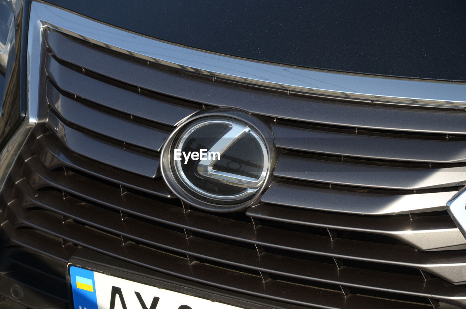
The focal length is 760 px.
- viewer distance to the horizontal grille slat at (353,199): 1.2 m
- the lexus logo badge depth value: 1.3 m
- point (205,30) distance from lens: 1.3 m
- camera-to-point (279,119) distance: 1.3 m
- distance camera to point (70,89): 1.4 m
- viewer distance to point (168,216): 1.3 m
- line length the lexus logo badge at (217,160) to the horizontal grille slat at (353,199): 0.2 m
